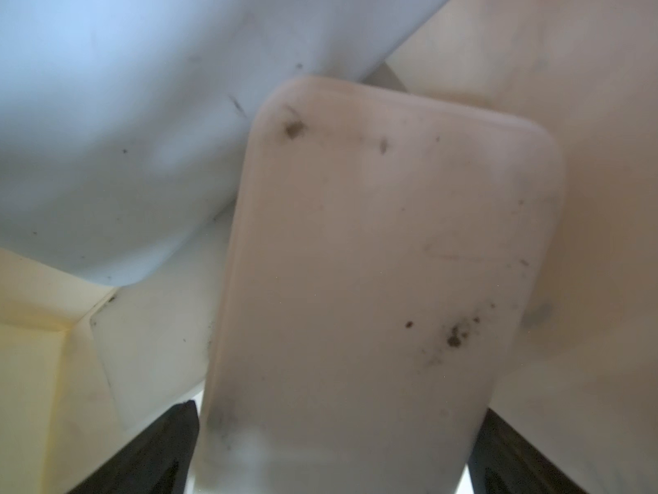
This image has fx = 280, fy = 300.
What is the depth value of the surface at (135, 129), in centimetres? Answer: 7.3
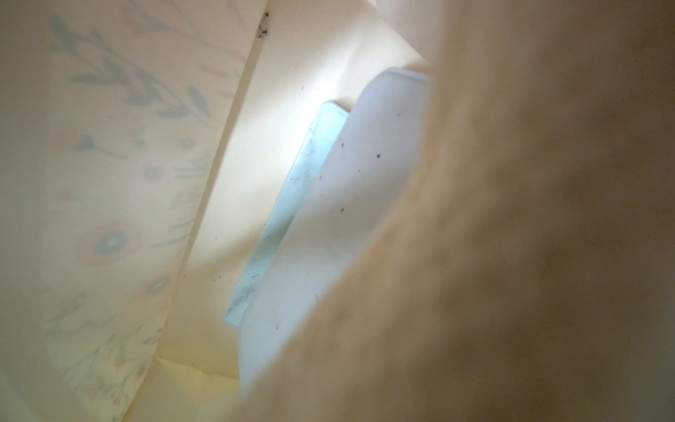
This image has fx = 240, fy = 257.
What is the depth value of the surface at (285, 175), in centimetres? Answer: 16.4
